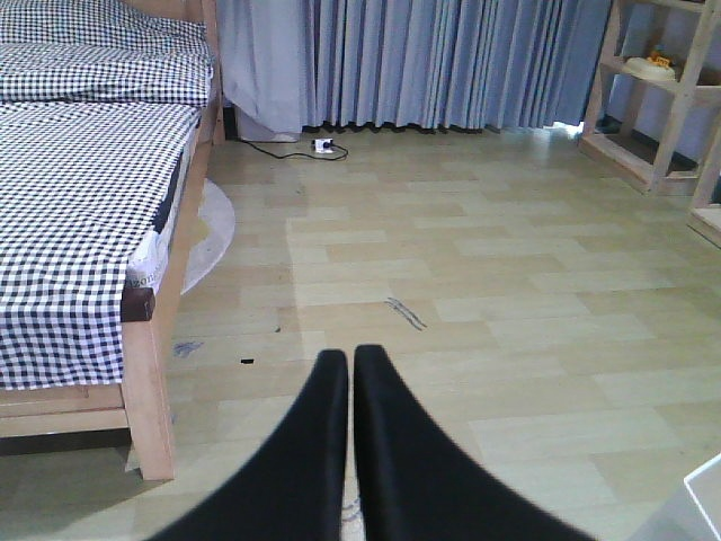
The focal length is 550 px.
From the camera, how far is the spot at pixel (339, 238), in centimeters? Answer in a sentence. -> Looking through the camera, the spot at pixel (339, 238) is about 209.8cm away.
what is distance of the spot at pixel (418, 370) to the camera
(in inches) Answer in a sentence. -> The z-distance from the camera to the spot at pixel (418, 370) is 58.6in.
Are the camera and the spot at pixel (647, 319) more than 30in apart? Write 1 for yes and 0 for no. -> 1
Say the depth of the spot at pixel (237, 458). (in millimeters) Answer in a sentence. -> The estimated depth of the spot at pixel (237, 458) from the camera is 1202mm.
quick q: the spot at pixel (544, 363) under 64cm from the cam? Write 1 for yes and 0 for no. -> 0
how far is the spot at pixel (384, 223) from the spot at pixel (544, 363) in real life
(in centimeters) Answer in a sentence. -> In the real scene, the spot at pixel (544, 363) and the spot at pixel (384, 223) are separated by 88.9cm, point to point.
